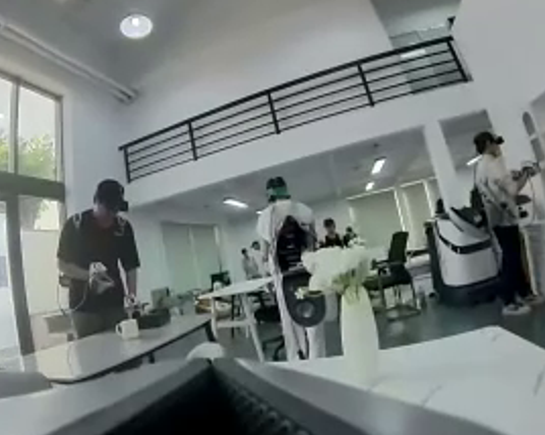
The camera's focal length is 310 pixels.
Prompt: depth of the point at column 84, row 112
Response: approx. 184.4 inches

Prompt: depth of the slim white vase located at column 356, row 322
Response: approx. 24.4 inches

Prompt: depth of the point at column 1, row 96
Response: approx. 130.5 inches

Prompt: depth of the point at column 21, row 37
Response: approx. 124.5 inches

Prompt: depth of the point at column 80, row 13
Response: approx. 165.7 inches

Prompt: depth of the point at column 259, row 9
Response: approx. 191.9 inches

